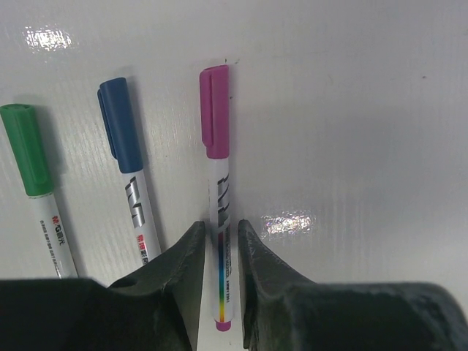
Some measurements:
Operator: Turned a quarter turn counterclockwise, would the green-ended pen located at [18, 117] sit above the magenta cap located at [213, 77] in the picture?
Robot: No.
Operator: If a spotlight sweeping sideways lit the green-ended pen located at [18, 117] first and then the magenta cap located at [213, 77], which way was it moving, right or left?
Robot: Right.
